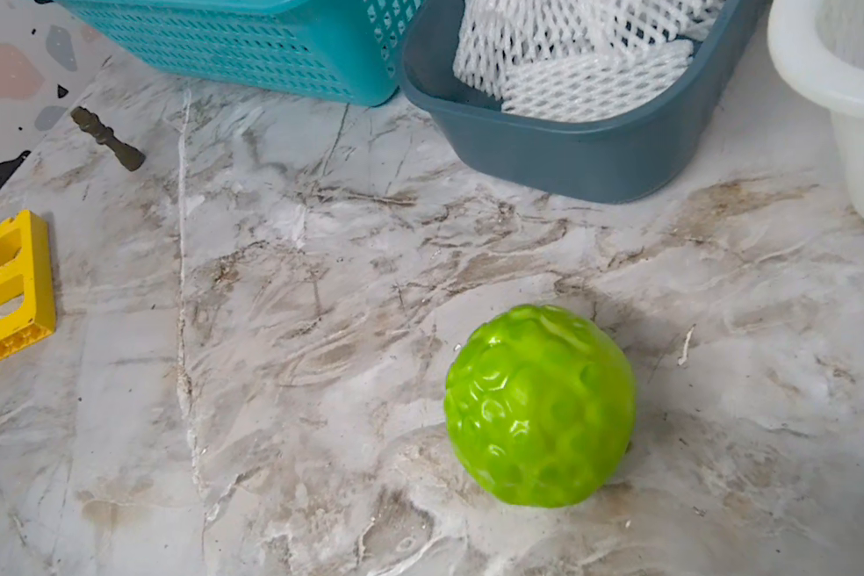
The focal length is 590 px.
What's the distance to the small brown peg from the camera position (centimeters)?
Approximately 45.4 cm.
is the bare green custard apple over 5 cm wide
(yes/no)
Yes.
